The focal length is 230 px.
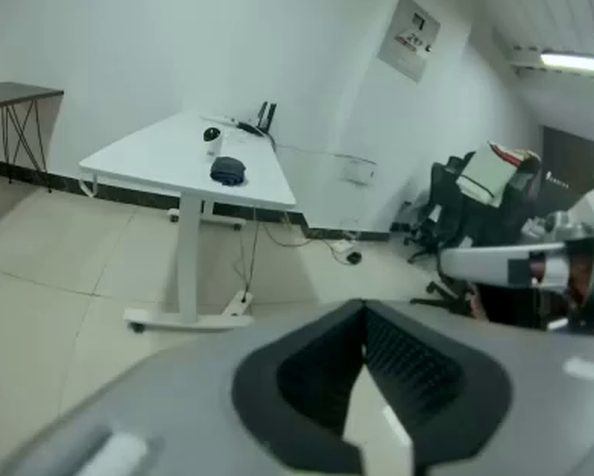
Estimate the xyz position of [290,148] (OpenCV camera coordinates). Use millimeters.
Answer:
(-64, -676, 1664)

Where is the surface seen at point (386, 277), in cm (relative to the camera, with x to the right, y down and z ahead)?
(67.9, 32.6, 169.7)

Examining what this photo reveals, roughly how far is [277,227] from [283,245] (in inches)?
10.17

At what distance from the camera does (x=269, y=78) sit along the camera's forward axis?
135.0 centimetres

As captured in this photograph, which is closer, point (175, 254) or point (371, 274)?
point (175, 254)

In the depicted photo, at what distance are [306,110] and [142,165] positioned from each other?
1307mm

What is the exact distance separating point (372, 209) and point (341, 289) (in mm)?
850

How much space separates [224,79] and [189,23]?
43.9 centimetres

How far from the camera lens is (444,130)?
69.67 inches

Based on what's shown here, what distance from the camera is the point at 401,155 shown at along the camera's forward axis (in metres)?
1.711

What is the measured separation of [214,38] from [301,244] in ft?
5.193

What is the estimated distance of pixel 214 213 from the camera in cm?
176.1

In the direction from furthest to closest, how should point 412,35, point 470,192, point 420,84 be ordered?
1. point 420,84
2. point 412,35
3. point 470,192

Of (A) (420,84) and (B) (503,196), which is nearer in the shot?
(B) (503,196)

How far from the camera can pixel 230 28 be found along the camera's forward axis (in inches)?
43.52

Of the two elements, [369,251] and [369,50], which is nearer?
[369,50]

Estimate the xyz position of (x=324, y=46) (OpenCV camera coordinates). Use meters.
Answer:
(0.130, -1.341, 1.259)

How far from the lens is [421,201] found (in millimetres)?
2049

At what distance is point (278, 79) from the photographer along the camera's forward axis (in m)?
1.367

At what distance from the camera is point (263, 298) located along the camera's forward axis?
50.81 inches

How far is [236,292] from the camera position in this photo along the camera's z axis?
4.196 ft

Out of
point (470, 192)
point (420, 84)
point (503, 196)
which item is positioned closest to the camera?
point (503, 196)

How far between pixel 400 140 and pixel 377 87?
19.71 inches
